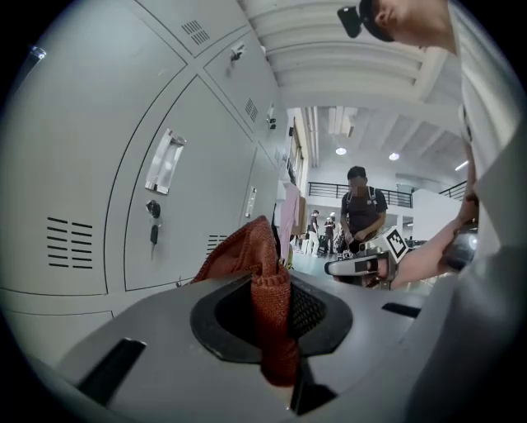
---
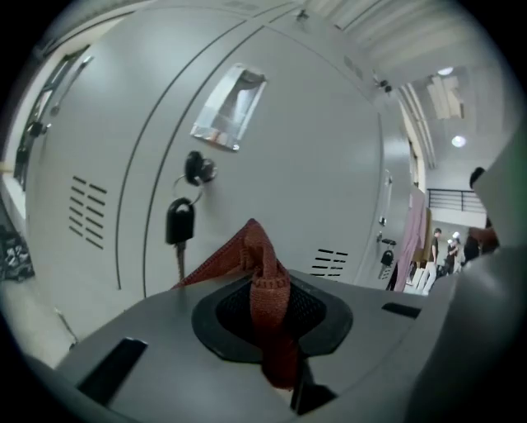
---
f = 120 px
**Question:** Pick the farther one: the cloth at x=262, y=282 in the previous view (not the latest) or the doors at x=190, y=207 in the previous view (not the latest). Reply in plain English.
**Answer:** Of the cloth at x=262, y=282 in the previous view (not the latest) and the doors at x=190, y=207 in the previous view (not the latest), the more remote from the camera is the doors.

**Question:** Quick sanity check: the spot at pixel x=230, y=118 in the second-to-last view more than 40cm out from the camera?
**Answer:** no

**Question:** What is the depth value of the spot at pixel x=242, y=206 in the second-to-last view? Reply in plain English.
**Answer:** The spot at pixel x=242, y=206 in the second-to-last view lies at roughly 39.1cm from the camera.

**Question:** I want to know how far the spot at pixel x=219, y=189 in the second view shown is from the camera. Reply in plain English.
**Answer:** Measured from the camera, the spot at pixel x=219, y=189 in the second view shown is 9.7cm away.

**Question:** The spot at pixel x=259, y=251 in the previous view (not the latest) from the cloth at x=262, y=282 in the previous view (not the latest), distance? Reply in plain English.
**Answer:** The distance of the spot at pixel x=259, y=251 in the previous view (not the latest) from the cloth at x=262, y=282 in the previous view (not the latest) is about 2.6cm.

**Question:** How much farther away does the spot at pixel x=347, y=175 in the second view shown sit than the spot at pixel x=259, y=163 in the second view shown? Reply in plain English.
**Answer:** The depth of the spot at pixel x=347, y=175 in the second view shown exceeds that of the spot at pixel x=259, y=163 in the second view shown by 3.7cm.

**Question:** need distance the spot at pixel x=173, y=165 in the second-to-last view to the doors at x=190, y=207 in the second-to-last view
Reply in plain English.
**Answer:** The distance of the spot at pixel x=173, y=165 in the second-to-last view from the doors at x=190, y=207 in the second-to-last view is about 8.6cm.

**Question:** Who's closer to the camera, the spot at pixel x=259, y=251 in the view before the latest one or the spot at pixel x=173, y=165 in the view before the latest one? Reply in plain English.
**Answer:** Of the spot at pixel x=259, y=251 in the view before the latest one and the spot at pixel x=173, y=165 in the view before the latest one, the lower depth value goes to the spot at pixel x=259, y=251 in the view before the latest one.

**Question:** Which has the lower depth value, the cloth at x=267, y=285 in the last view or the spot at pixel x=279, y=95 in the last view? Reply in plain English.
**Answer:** Comparing the cloth at x=267, y=285 in the last view with the spot at pixel x=279, y=95 in the last view, the nearer to the camera is the cloth at x=267, y=285 in the last view.

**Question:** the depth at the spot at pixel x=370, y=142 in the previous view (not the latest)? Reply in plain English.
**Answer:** The distance between the lens and the spot at pixel x=370, y=142 in the previous view (not the latest) is 378.2cm.

